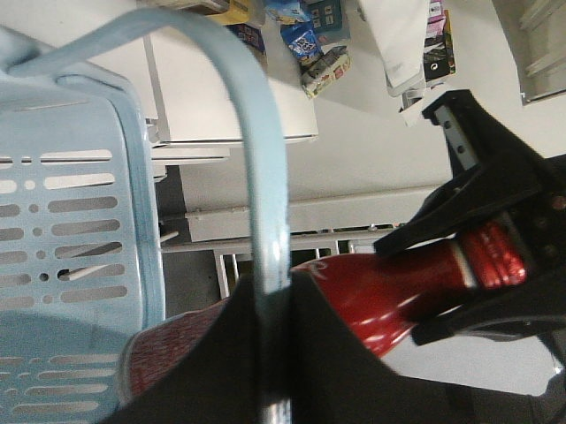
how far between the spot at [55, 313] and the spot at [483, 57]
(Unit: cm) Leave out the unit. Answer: 131.0
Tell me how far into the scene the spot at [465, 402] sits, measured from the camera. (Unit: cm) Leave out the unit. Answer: 48.1
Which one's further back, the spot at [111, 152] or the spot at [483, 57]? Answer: spot at [483, 57]
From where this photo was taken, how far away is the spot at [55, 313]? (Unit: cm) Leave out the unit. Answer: 31.1
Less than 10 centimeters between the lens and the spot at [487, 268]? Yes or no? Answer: no
